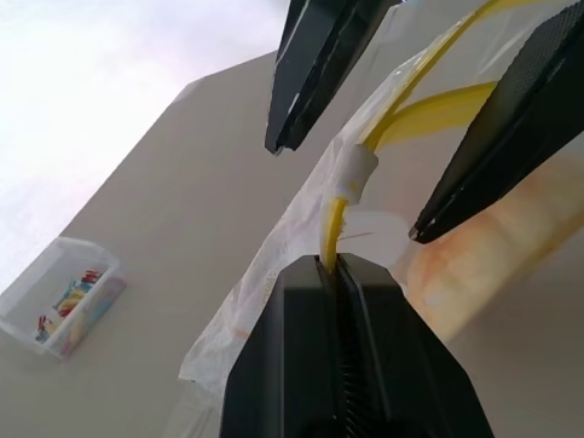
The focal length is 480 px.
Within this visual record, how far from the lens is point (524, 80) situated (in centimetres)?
9.6

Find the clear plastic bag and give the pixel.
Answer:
[403, 192]

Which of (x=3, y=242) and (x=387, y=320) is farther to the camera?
(x=3, y=242)

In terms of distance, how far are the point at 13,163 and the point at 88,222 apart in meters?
0.258

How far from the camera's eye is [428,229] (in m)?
0.105

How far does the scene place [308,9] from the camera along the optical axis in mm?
87

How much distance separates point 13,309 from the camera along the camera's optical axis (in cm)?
46.0

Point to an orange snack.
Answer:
(499, 235)

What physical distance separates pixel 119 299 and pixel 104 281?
0.023m

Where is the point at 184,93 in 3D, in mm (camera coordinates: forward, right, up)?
(777, -176, 204)

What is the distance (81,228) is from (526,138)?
0.594 m

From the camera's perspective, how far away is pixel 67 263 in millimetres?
495

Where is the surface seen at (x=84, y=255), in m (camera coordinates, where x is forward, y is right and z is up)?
(0.493, -0.219, -0.039)

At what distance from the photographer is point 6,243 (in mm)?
745

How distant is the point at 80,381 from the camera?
0.375 metres

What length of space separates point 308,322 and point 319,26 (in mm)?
53

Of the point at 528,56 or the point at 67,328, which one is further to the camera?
the point at 67,328

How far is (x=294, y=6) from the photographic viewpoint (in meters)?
0.089
